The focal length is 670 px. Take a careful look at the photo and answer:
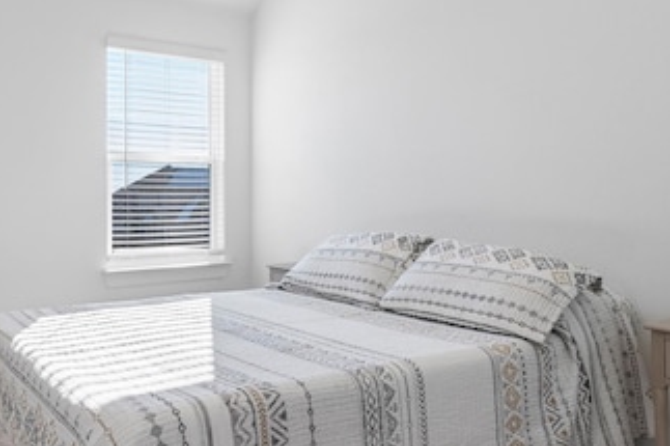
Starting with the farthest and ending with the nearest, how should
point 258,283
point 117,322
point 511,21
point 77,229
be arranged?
1. point 258,283
2. point 77,229
3. point 511,21
4. point 117,322

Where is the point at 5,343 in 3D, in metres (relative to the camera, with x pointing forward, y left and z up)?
(2.13, 1.12, -0.41)

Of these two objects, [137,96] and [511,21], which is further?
[137,96]

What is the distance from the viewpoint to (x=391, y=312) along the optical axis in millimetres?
2726

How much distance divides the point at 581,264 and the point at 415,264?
0.66m

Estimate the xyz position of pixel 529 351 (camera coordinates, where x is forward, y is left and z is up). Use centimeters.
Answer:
(224, -61, -41)

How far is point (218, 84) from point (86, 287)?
5.33 feet

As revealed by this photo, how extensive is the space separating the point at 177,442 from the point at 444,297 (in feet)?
4.51

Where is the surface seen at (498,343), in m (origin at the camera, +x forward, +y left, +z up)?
(2.21, -0.51, -0.38)

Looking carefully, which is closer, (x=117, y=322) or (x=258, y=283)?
(x=117, y=322)

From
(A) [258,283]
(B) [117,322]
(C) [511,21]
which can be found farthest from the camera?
(A) [258,283]

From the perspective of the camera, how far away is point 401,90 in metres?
3.55

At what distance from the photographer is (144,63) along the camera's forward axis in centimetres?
411

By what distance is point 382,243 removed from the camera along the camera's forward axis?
10.2 ft

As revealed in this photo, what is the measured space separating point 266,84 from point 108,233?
1.46 m

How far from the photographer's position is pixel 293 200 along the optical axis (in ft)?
14.0

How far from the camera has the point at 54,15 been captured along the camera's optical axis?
3688 mm

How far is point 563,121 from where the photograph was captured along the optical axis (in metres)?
2.90

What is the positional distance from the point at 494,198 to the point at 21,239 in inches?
101

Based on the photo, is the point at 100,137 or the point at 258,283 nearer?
the point at 100,137

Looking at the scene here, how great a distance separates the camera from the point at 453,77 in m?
3.30

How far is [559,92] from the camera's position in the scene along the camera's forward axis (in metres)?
2.92

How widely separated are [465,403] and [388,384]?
0.29m
